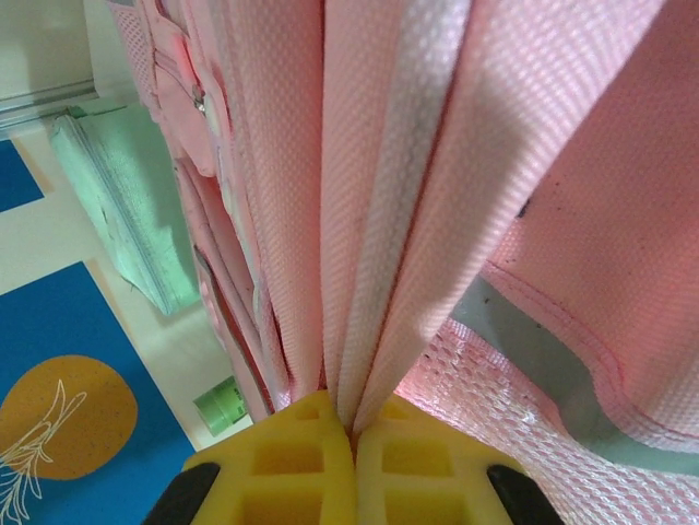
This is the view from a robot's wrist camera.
Prompt: Please report the distance between the lens and pixel (372,311). Answer in millimetres. A rough figure will do.
Response: Around 72 millimetres.

Prompt: What's the distance from my viewpoint to pixel (76,141), in millimetres? A rough figure will do.
Response: It's 402 millimetres away.

Prompt: Camera-to-pixel (71,275) range, in millimetres? A rough figure will do.
Response: 619 millimetres from the camera.

